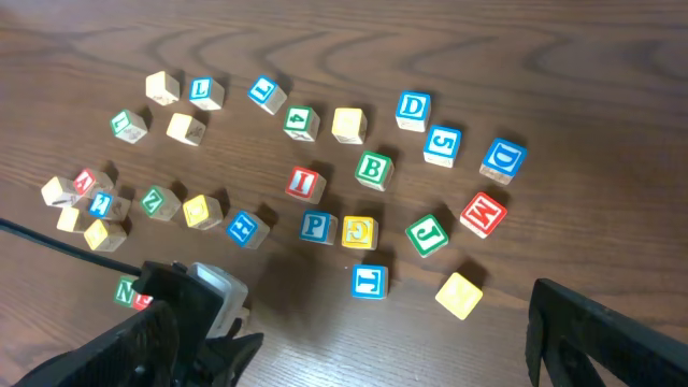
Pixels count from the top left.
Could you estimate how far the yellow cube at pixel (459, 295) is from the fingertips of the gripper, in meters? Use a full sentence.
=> The distance separating the yellow cube at pixel (459, 295) from the fingertips is 0.243 meters.
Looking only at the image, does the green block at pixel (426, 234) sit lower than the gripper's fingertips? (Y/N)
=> N.
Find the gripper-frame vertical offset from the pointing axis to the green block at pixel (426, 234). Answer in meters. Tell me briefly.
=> Shift 0.101 meters down.
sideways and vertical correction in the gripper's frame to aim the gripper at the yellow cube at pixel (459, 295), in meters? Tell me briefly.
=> It's 0.104 meters right and 0.139 meters down.
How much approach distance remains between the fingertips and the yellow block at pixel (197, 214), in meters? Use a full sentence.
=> For the fingertips to be even with the yellow block at pixel (197, 214), the arm must advance 0.283 meters.
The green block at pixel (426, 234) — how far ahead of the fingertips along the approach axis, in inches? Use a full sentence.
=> In the gripper's forward direction, the gap from the tips to the green block at pixel (426, 234) measures 8.2 inches.
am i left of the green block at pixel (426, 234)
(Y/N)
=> Y
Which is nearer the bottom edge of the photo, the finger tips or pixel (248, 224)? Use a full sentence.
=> The finger tips are closer to the bottom edge than pixel (248, 224).
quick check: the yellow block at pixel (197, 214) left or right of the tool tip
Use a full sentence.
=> From the hand's current position, the yellow block at pixel (197, 214) is to the left.
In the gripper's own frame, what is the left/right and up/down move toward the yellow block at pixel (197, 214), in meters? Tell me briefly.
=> Move the gripper 0.168 meters left and 0.120 meters down.
